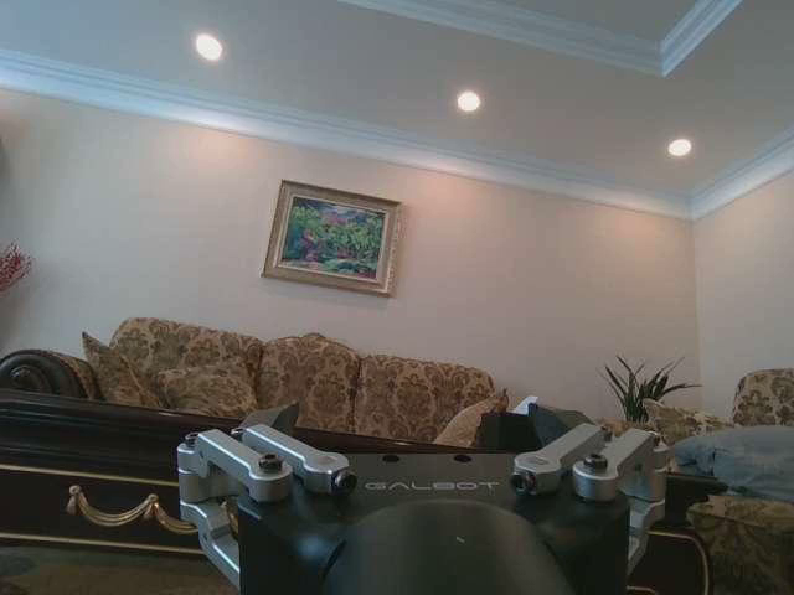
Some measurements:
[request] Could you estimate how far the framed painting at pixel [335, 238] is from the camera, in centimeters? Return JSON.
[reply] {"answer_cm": 319.2}
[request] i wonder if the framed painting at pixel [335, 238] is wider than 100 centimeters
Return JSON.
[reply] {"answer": false}
